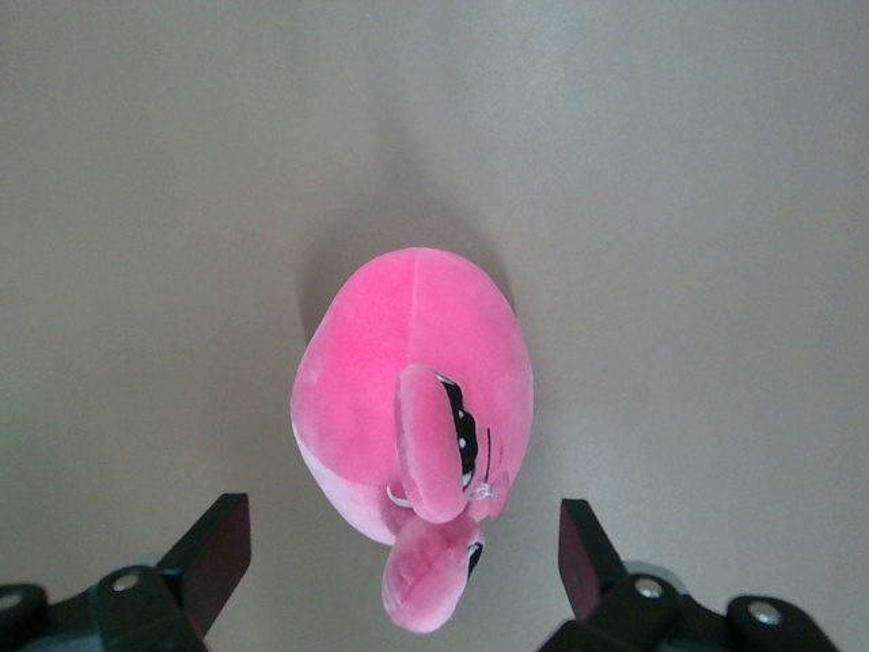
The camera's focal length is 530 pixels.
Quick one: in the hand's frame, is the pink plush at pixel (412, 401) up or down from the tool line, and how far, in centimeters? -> up 3.0
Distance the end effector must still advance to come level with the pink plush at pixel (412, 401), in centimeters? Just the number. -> 5.2
